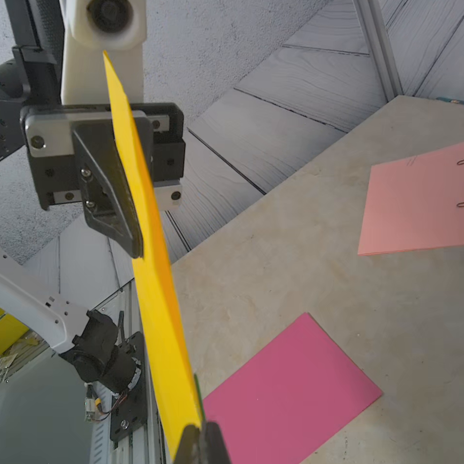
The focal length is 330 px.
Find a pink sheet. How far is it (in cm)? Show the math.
Position in the image: (298, 392)
Edge pixels: (244, 365), (315, 450)
Size in pixels = sqrt((315 - 244)**2 + (450 - 365)**2) = 111 px
Physical size ~ 13.6 cm
Depth = focal length * physical size / size in pixels = 330 * 13.6 / 111 = 40.4 cm
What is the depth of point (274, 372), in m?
0.442
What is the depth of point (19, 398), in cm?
77.9
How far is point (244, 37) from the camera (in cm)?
64.8
